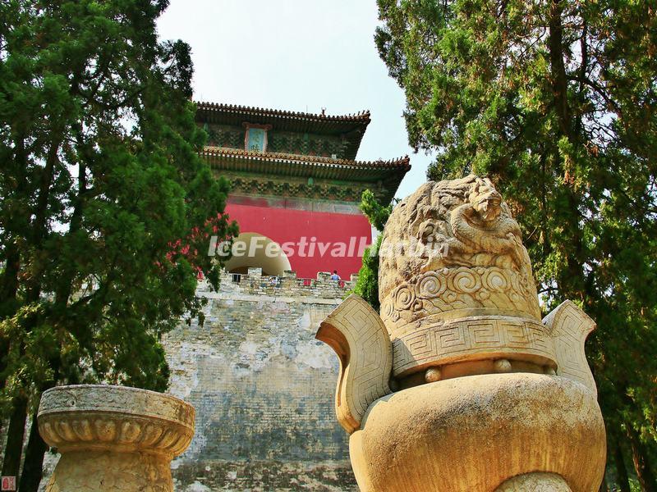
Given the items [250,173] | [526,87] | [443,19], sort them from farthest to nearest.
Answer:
[250,173] → [443,19] → [526,87]

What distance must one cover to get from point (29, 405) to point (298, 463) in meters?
5.67

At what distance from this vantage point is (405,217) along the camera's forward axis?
3.29 metres

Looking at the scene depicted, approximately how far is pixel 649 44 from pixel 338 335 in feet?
16.8

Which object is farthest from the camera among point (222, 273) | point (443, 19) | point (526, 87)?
point (222, 273)

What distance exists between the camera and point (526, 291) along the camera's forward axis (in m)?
3.06

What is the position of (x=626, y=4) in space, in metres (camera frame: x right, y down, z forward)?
(2.92, -2.37, 6.05)

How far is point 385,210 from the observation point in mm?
10016

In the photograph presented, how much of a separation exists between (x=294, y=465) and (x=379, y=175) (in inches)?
321

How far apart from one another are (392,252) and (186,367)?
915cm

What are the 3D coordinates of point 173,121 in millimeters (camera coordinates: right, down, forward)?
(-2106, -1693, 8383)

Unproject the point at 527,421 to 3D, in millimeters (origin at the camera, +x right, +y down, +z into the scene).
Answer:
(786, 695, 2432)

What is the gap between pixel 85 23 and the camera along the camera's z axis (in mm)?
7309

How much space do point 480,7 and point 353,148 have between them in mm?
11773

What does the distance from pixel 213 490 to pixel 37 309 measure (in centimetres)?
524

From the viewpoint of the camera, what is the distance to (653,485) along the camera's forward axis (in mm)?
6465

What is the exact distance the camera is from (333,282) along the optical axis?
525 inches

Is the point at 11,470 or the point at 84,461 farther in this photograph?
the point at 11,470

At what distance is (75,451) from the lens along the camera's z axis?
2.80 meters

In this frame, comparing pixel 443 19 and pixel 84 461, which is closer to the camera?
pixel 84 461

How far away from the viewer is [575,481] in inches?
99.3

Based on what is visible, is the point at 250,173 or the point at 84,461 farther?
the point at 250,173

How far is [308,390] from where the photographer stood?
11656mm
